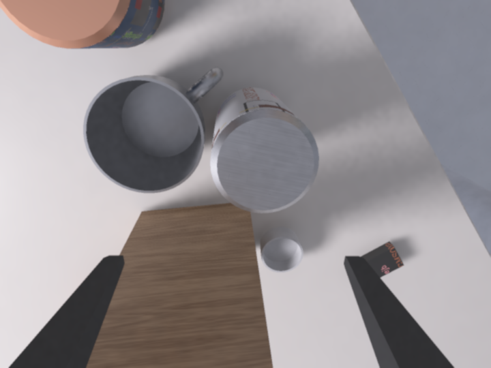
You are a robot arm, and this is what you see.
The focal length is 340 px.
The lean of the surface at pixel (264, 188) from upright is 90°.
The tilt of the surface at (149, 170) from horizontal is 83°.
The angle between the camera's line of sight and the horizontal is 68°.
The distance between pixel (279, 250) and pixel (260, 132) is 19.7 cm.
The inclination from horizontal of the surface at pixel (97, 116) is 88°.
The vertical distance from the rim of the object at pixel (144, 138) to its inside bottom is 6.5 cm.
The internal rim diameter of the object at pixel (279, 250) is 3.9 cm.
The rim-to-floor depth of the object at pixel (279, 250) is 1.6 cm.
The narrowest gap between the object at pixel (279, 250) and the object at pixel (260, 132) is 7.9 cm.
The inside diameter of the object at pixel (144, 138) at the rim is 8.1 cm.
